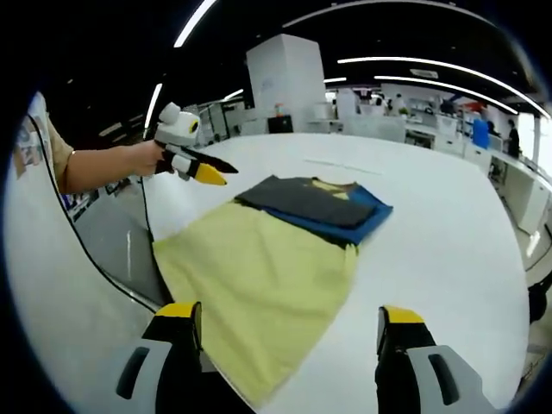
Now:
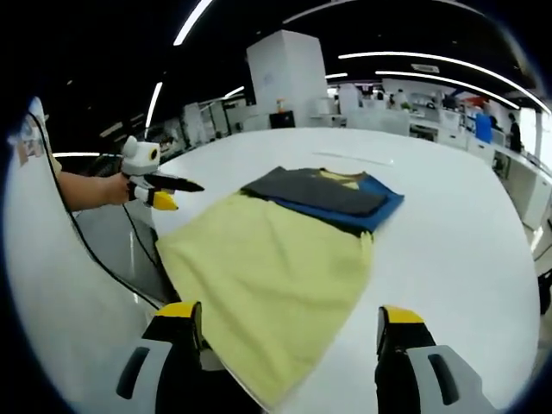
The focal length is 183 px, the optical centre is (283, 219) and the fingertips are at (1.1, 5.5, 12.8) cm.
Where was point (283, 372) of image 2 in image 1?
[267, 375]
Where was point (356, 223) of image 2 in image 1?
[342, 236]
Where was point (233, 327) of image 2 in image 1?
[223, 332]
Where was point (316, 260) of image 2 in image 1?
[301, 270]
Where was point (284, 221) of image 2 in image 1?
[273, 231]
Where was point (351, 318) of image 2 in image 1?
[331, 328]
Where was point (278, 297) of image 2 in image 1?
[264, 305]
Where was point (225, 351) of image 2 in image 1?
[216, 354]
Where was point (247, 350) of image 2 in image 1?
[235, 354]
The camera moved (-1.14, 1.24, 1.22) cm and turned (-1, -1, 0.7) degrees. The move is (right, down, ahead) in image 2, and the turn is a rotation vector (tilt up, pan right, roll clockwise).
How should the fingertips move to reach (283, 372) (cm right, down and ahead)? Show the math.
In image 1: (267, 375)
Lens distortion: too large to triangulate
Estimated depth: about 11.4 cm
Right of the camera: about -0.1 cm
Down from the camera: about 12.9 cm
Offset = (right, down, depth) - fingertips = (-0.1, 12.9, 11.4) - (1.1, 5.5, 12.8) = (-1.2, 7.4, -1.4) cm
Would the fingertips close on that exact spot? no
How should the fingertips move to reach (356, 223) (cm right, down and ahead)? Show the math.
In image 1: (342, 236)
Lens distortion: too large to triangulate
Estimated depth: about 24.3 cm
Right of the camera: about 10.2 cm
Down from the camera: about 0.6 cm
Offset = (right, down, depth) - fingertips = (10.2, 0.6, 24.3) - (1.1, 5.5, 12.8) = (9.1, -4.9, 11.5) cm
Would the fingertips close on that exact spot? no
